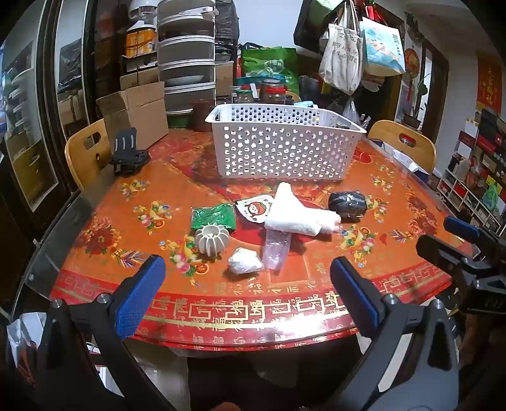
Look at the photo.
> If the black bag roll started tipping sideways toward the ribbed white ball, which side of the black bag roll, right or left as the camera sees it, would need a brace?
left
> Starting at the black bag roll in the picture, which direction, left or right, leads horizontally to the green packet at pixel (213, 215)?
left
